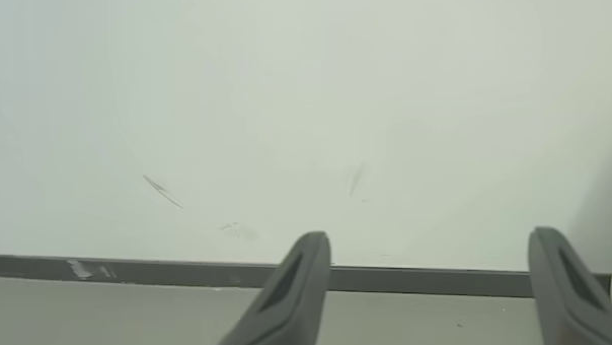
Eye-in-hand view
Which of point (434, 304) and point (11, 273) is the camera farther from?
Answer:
Point (11, 273).
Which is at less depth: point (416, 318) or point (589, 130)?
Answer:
Point (589, 130).
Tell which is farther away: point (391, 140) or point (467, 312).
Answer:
Point (467, 312).
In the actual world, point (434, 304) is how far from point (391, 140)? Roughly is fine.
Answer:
0.25 metres.
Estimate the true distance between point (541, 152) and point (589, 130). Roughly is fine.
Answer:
0.05 metres.
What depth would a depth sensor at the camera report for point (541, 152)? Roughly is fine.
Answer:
0.48 metres.
